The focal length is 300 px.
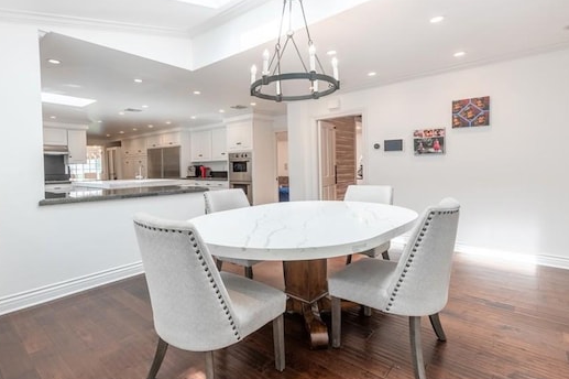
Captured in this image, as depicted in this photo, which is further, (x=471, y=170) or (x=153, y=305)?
(x=471, y=170)

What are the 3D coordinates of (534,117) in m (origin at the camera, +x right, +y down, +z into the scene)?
(2.57, -0.75, 3.06)

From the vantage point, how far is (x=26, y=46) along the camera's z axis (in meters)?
2.32

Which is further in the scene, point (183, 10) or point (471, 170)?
point (471, 170)

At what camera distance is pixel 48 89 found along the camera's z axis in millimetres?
4220

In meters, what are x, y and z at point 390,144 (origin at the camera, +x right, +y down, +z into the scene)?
(1.43, -0.62, 4.05)

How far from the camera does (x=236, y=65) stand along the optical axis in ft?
10.3

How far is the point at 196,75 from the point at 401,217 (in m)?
2.83

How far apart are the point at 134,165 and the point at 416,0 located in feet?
31.0

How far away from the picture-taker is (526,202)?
320 centimetres

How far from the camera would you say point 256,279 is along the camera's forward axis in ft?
9.70

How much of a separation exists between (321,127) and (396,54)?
2053 mm

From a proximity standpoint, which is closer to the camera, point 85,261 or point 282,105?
point 85,261

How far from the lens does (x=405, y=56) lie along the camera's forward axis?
3.06 m

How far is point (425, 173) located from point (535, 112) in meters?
1.24

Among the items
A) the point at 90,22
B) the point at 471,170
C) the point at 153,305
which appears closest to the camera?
the point at 153,305

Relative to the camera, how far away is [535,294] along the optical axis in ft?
8.18

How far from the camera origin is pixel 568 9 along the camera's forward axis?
213 centimetres

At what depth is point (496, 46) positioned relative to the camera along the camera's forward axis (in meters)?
2.83

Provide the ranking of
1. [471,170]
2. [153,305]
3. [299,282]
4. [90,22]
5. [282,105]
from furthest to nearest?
[282,105]
[471,170]
[90,22]
[299,282]
[153,305]

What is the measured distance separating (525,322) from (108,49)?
157 inches

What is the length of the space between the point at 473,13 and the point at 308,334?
2559 millimetres

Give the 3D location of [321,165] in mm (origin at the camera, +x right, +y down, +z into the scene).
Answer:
(621, -408, 4988)
